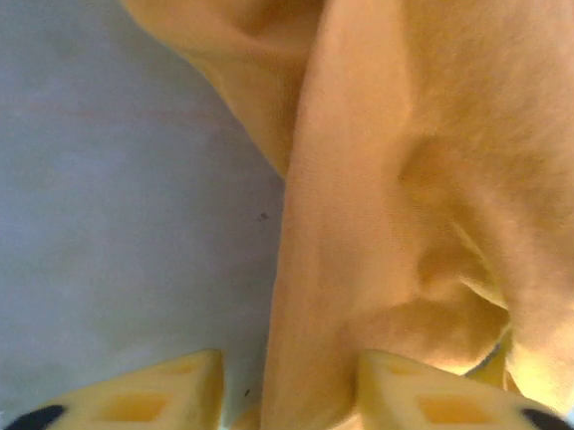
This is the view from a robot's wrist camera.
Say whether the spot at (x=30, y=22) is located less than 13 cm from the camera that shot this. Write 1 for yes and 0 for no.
1
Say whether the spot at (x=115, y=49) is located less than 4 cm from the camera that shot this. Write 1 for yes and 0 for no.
0
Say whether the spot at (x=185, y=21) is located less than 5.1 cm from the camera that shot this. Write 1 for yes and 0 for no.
0
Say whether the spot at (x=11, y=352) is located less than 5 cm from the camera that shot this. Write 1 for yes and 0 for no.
0
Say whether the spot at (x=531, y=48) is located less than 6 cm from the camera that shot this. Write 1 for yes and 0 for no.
0
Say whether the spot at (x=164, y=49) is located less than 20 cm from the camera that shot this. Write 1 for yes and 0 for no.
1
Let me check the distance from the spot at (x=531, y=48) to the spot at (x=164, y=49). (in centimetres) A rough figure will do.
8 cm
